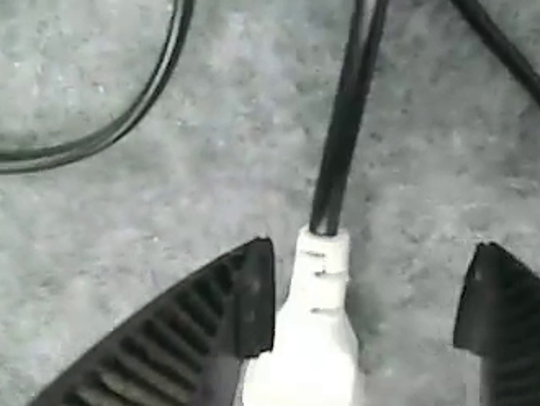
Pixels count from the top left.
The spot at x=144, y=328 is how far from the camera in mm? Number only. 106
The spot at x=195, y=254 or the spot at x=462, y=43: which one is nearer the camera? spot at x=462, y=43
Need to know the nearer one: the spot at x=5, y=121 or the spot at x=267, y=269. spot at x=267, y=269
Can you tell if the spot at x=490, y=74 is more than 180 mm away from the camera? no
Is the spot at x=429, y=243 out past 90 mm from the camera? yes
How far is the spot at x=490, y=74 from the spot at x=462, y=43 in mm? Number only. 8
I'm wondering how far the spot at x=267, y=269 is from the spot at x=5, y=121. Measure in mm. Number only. 62
